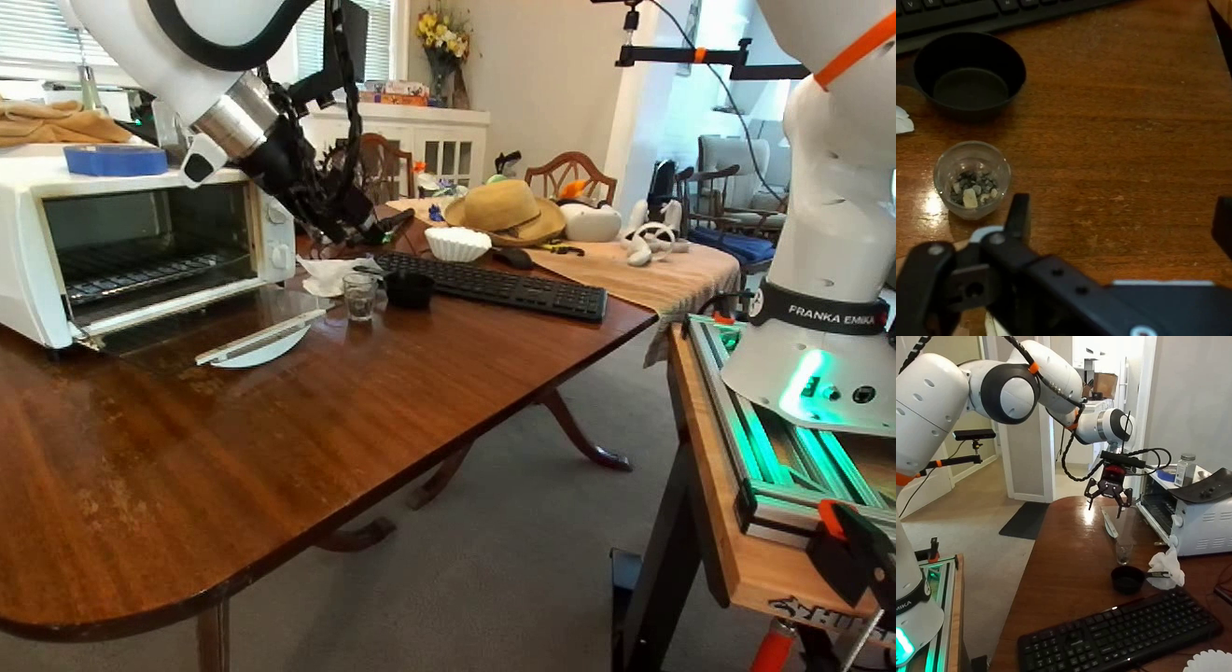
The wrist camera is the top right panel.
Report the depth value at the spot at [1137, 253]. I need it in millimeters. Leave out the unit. 306
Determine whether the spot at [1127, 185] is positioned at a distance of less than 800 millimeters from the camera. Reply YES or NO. YES
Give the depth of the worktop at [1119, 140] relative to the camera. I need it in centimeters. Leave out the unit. 34.5
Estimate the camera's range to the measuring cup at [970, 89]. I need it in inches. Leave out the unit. 12.6
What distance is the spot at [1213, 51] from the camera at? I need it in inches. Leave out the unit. 16.9
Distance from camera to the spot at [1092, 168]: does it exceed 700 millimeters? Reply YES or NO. NO
